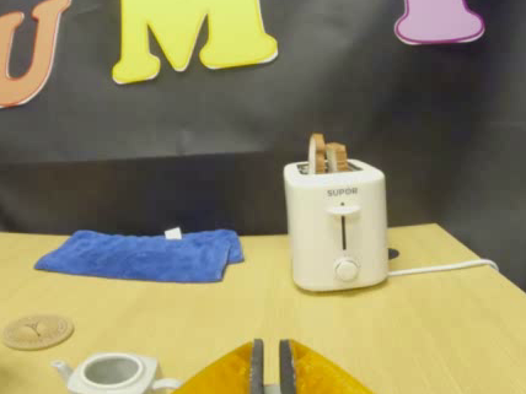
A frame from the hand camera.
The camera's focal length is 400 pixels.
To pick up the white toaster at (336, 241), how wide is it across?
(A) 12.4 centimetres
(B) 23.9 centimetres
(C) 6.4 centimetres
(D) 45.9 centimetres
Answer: A
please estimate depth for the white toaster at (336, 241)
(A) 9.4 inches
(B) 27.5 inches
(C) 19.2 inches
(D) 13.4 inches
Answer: C
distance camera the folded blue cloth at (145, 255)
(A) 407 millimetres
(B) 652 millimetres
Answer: B
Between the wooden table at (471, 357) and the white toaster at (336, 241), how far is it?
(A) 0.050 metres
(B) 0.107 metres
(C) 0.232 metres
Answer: C
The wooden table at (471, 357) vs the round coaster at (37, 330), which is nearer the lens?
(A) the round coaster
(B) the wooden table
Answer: B
